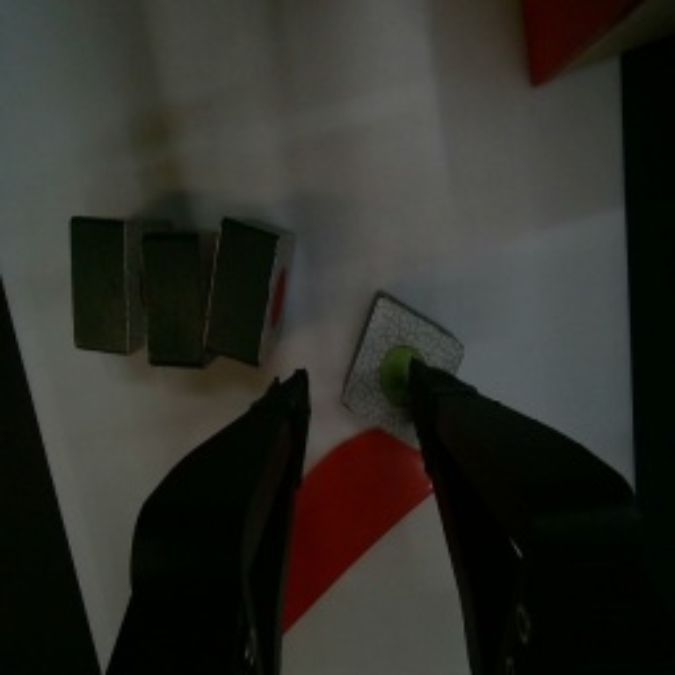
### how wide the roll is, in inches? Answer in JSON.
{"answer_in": 1.0}

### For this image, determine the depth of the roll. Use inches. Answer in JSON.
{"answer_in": 6.0}

